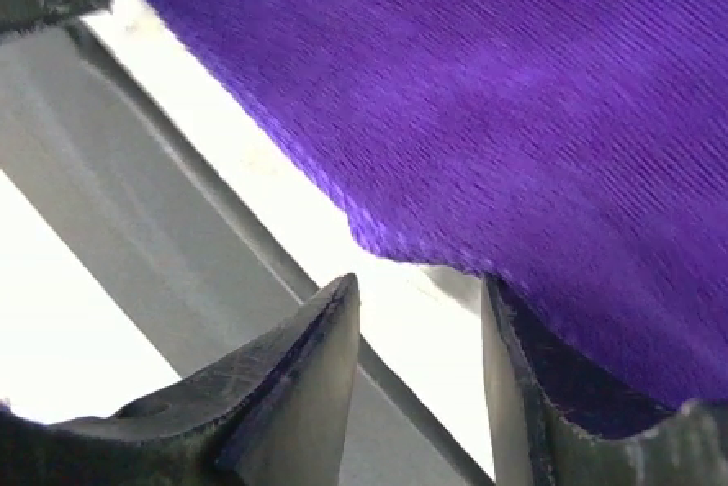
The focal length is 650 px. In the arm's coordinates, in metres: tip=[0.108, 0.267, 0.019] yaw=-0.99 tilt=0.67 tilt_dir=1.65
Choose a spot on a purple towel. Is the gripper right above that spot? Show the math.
Purple towel: pixel (622, 67)
Spot straight below the gripper: (446, 266)
Offset right in the picture ≈ 0.038 m
Offset up in the picture ≈ 0.059 m
Picture right, in the arm's axes = (cos(yaw), sin(yaw)) = (cos(-0.99), sin(-0.99)) = (0.549, -0.836)
Picture up, in the arm's axes = (-sin(yaw), cos(yaw)) = (0.836, 0.549)
Move = offset right * picture right + offset up * picture up = 0.038 * (0.549, -0.836) + 0.059 * (0.836, 0.549) = (0.070, 0.001) m
New position = tip + move = (0.108, 0.267) + (0.070, 0.001) = (0.178, 0.268) m
Distance to move = sqrt(0.070^2 + 0.001^2) = 0.070 m
Lined up (within 0.02 m)? 0.070 >= 0.02, so no
